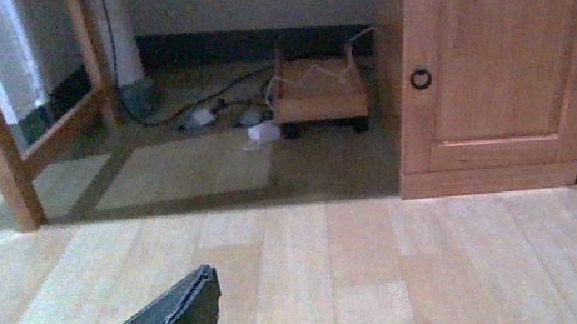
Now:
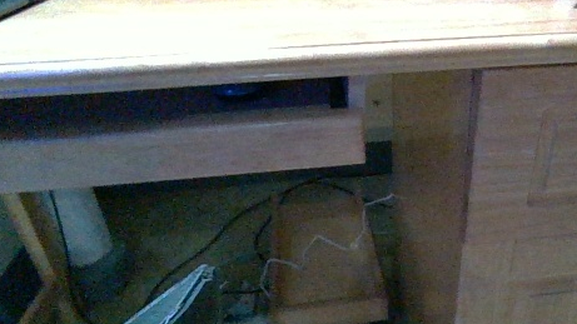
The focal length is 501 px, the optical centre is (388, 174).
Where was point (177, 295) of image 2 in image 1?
on the gripper
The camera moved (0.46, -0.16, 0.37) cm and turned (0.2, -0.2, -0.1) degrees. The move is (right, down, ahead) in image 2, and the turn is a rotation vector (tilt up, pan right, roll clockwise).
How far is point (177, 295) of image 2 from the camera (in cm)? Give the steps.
Same point in image 1: it moves with the camera, so can't triangulate
Depth by eye ≈ 8.7 cm
